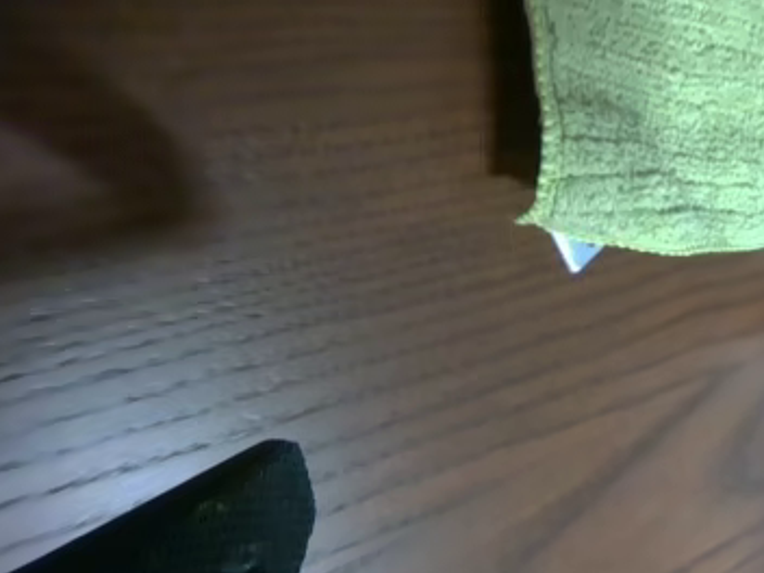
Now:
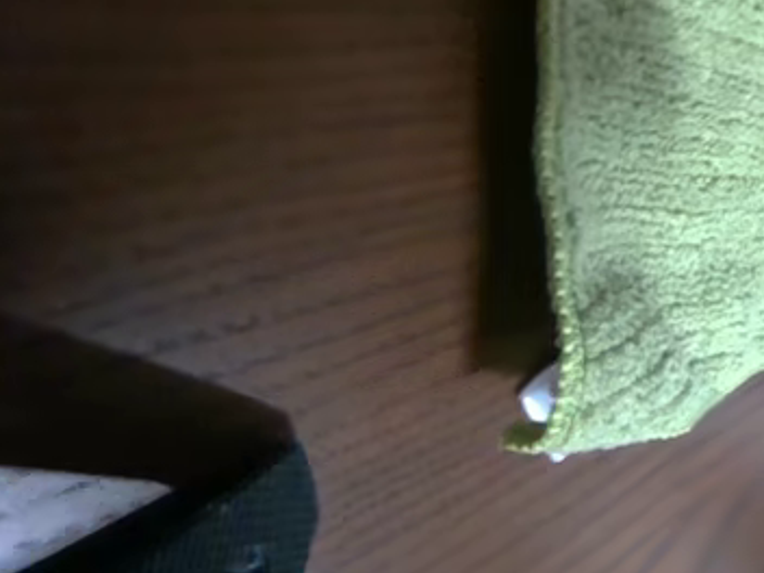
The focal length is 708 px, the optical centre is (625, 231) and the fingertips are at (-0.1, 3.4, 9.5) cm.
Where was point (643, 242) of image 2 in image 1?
[641, 89]
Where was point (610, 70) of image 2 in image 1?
out of view
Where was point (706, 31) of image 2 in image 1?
out of view
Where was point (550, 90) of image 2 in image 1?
out of view
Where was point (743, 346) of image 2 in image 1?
[754, 209]
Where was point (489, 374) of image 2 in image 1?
[510, 180]
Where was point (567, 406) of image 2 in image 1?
[551, 173]
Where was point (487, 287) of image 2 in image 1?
[500, 102]
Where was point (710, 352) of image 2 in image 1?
[718, 206]
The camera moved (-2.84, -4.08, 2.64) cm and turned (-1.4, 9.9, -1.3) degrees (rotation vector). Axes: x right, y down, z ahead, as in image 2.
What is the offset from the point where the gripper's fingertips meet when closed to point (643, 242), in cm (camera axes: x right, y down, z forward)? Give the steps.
Match in image 1: (641, 89)
Lens distortion: small
Without the rotation = (641, 89) rotated by (1.4, -9.9, 1.3) degrees = (521, 68)
Parallax in y = 68 - 242 = -174 px
Pixels from centre = 68 - 231 = -163 px
Depth = (focal length × move down - pixels from centre × move ahead) / parallax = (708 × (-4.08) - (-163) × 2.64) / (-174) = (-2888.64 - (-430.32)) / (-174) = -2458.32 / (-174) = 14.1 cm
Right of the camera = (x - centre x) × depth / focal length = (643 - 625) × 14.1 / 708 = 0.4 cm
Down from the camera = (y - centre y) × depth / focal length = (242 - 231) × 14.1 / 708 = 0.2 cm
From the fingertips = (right, down, depth) - fingertips = (0.4, 0.2, 14.1) - (-0.1, 3.4, 9.5) = (0.5, -3.2, 4.6) cm
Between the fingers? no
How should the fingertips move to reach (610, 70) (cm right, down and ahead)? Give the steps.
Match in image 1: out of view, so can't triangulate
Depth ≈ 12.1 cm
Right of the camera = (x - centre x) × depth / focal length = (610 - 625) × 12.1 / 708 = -0.3 cm
Down from the camera = (y - centre y) × depth / focal length = (70 - 231) × 12.1 / 708 = -2.8 cm
From the fingertips = (right, down, depth) - fingertips = (-0.3, -2.8, 12.1) - (-0.1, 3.4, 9.5) = (-0.2, -6.2, 2.6) cm
Between the fingers? no
